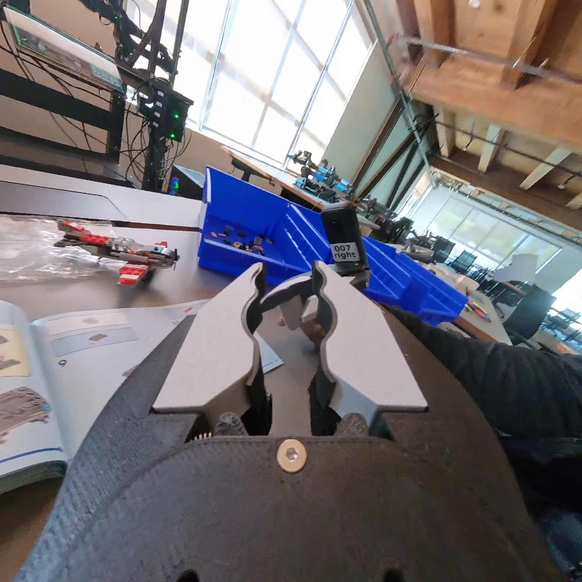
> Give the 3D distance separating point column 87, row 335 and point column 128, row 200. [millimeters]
about 361 millimeters
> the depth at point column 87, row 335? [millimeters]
about 204 millimeters
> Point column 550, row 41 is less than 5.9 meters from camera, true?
yes
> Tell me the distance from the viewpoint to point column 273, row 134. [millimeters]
about 3332 millimeters
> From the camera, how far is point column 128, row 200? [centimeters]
about 46.3 centimeters
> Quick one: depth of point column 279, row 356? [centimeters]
about 29.9 centimeters
